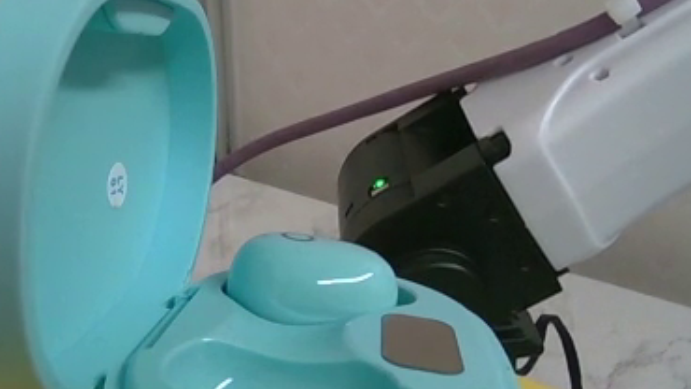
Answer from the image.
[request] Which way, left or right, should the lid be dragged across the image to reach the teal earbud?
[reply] Right.
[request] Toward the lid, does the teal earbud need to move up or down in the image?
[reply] Up.
